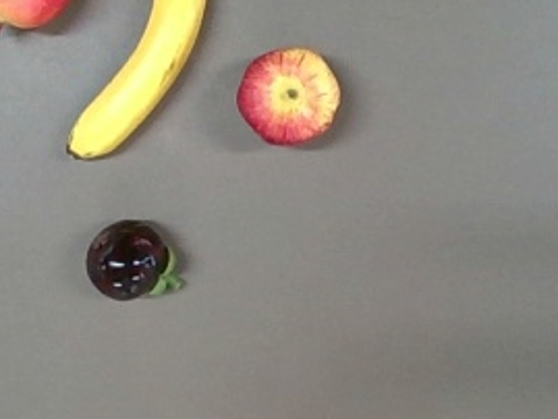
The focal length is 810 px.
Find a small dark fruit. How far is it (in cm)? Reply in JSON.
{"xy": [127, 262], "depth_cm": 59.6}
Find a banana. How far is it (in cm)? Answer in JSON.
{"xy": [156, 63], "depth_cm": 58.2}
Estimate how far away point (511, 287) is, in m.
0.632
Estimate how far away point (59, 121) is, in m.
0.632
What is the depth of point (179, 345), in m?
0.658
